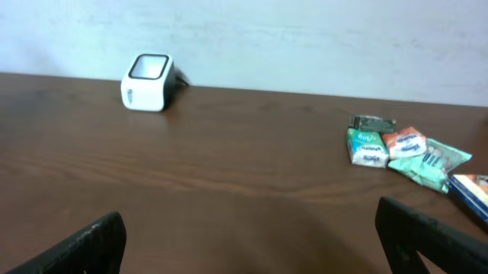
Measured at the fingertips, my distance to the pale green packet near column 425, row 167 is 38.2 cm.
